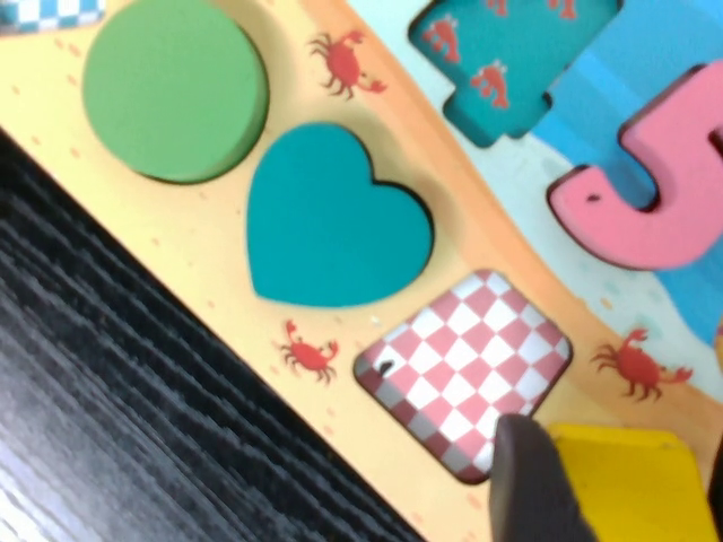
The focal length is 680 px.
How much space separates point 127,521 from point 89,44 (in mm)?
94

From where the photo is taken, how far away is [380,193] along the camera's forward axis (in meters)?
0.12

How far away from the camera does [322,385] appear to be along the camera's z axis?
130mm

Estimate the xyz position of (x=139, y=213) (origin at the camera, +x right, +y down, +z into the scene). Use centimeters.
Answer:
(-4.1, -1.2, 13.1)

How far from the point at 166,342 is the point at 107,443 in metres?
0.02

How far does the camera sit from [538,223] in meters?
0.12

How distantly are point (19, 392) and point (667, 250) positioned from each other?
0.414ft

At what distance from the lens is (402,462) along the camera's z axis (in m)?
0.13

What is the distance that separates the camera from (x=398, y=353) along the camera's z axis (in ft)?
0.43

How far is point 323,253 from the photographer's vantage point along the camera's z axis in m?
0.12

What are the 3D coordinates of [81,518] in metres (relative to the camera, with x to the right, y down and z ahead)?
(-0.054, 0.048, 0.139)

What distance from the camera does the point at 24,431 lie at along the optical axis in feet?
0.46

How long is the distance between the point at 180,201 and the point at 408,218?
0.04 m

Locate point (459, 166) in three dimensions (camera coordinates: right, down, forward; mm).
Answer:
(20, -21, 126)

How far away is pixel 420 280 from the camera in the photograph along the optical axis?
12.7cm

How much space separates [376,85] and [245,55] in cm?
2.4

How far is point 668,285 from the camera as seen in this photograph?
124 millimetres

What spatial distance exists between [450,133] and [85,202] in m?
0.07
